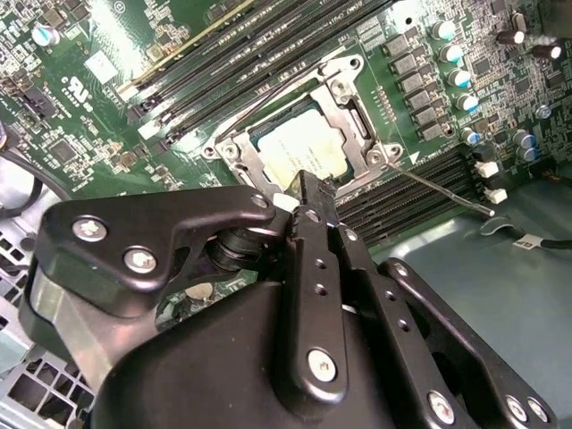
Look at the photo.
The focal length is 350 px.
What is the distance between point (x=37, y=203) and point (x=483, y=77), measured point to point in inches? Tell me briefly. Best guess: 11.3 in.
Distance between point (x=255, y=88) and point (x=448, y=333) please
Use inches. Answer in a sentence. I'd say 5.8 in.
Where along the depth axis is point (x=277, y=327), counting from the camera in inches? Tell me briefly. 3.0 in from the camera.
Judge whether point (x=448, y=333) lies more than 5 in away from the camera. no
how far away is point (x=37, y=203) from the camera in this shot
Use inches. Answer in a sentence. That's 9.3 in.
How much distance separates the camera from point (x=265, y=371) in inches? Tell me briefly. Close to 2.6 in.
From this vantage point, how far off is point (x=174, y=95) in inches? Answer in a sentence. I'd estimate 7.4 in.
